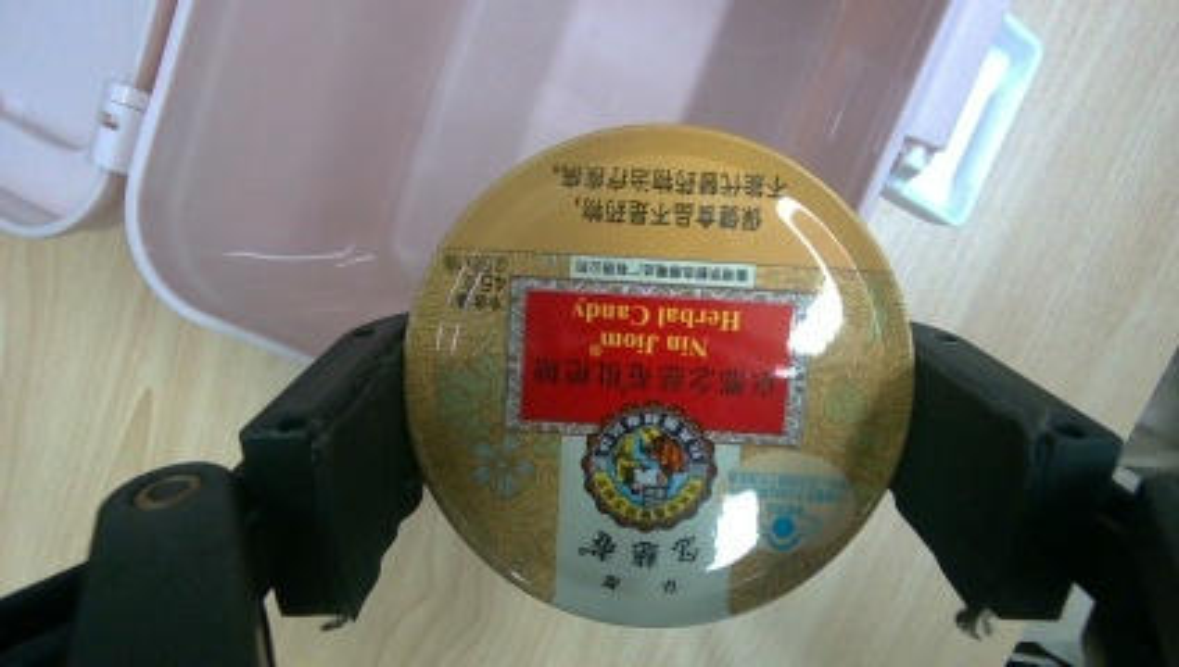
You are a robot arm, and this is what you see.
[request] Could you tell me how far apart the red label at <621, 348> and the round candy tin at <660, 346> really are? Give it in millimetres.
[reply] approximately 5 mm
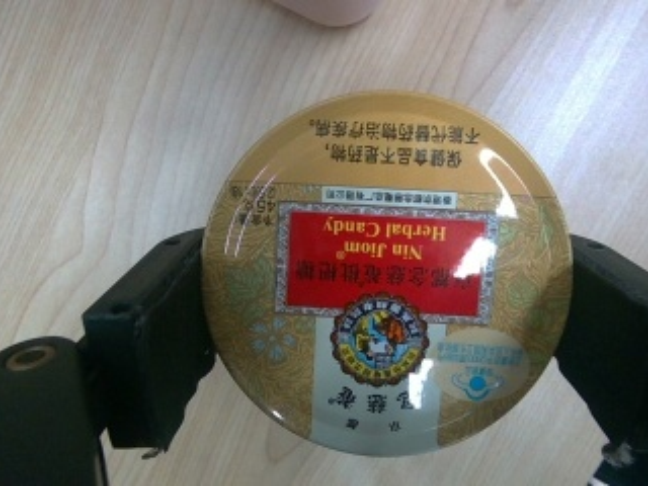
[request] Could you tell me how far apart the round candy tin at <387, 252> and the red label at <359, 254> really are? Give it in millimetres.
[reply] approximately 5 mm
